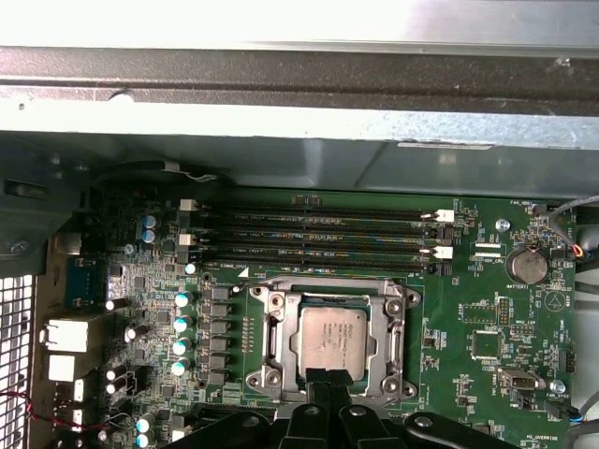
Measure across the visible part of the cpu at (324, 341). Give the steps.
Real size ~ 3.8 cm
Opposite edges: (300, 339), (365, 345)
Apparent size = sqrt((365 - 300)**2 + (345 - 339)**2) = 65 px
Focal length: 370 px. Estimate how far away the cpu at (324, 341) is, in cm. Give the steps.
Distance from the camera = focal length * real size / apparent size = 370 * 3.8 / 65 = 21.6 cm
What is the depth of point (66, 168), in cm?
17.5
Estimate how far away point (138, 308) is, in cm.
23.1
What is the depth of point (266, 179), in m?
0.21
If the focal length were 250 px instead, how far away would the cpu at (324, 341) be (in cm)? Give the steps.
Distance from the camera = focal length * real size / apparent size = 250 * 3.8 / 65 = 14.6 cm
